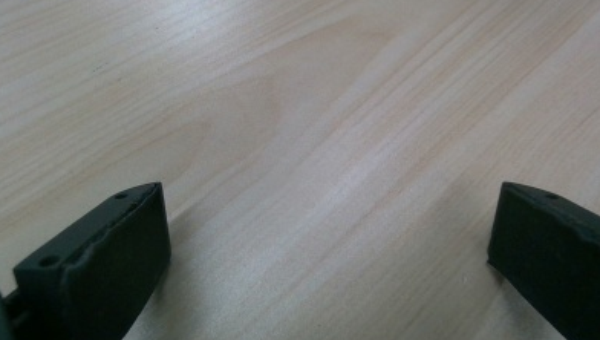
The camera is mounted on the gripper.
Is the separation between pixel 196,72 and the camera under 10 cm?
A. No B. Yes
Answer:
A. No
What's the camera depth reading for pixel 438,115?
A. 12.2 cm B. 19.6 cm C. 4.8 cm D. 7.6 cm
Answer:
A. 12.2 cm
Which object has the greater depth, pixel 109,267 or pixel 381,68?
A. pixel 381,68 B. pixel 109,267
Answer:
A. pixel 381,68
